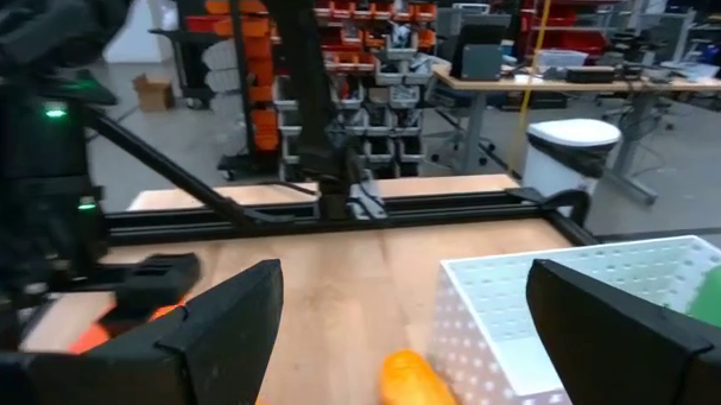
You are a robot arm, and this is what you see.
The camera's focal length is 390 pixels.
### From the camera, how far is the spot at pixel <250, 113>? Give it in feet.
About 8.4 feet

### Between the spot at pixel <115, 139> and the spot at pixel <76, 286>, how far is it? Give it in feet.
About 1.0 feet

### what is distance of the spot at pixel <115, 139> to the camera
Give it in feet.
About 1.7 feet

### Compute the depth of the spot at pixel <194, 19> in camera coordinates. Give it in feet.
About 11.5 feet

